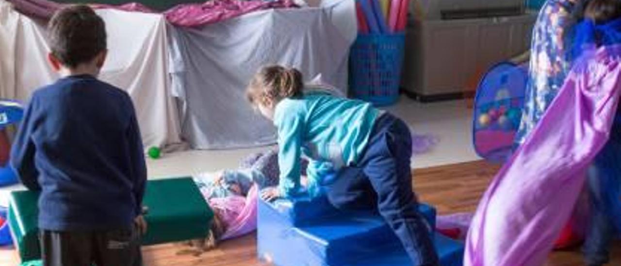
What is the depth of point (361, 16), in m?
4.527
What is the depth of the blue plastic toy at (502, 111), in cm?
277.7
